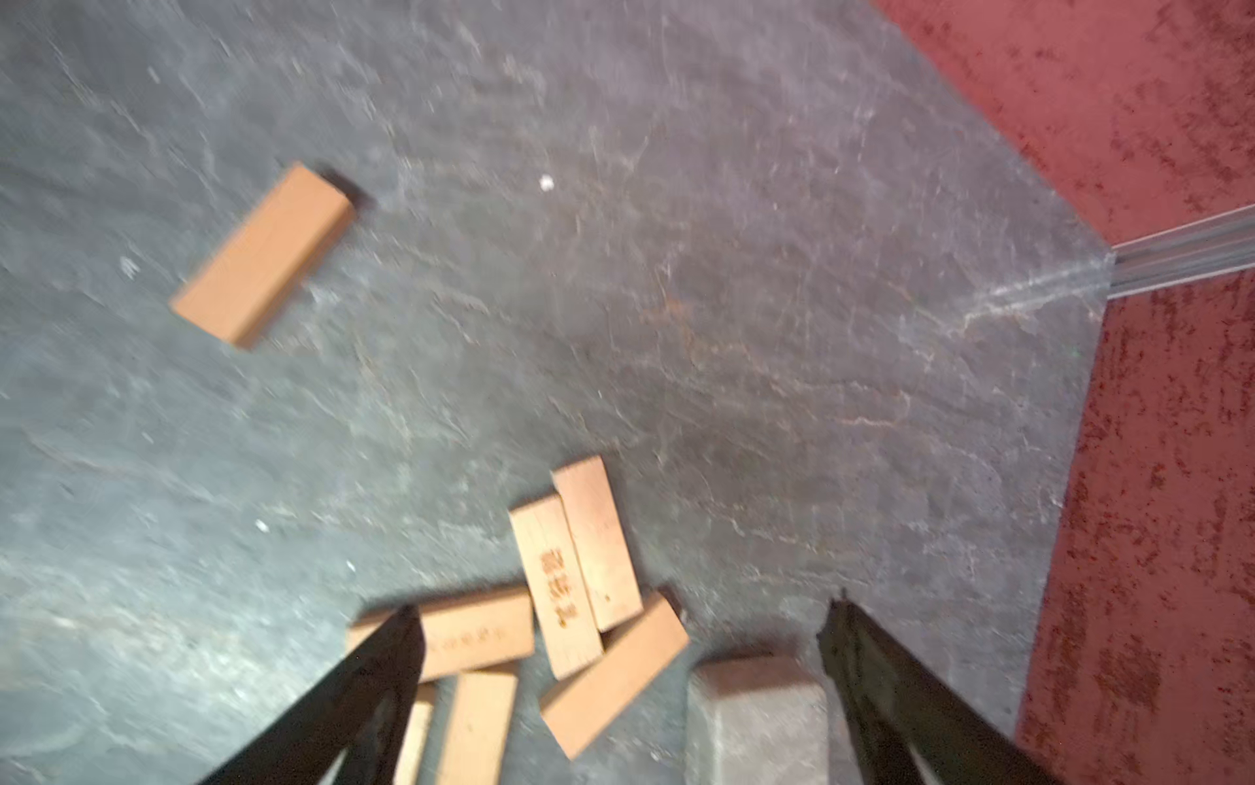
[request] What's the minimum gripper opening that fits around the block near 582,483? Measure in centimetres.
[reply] It measures about 2.4 cm.
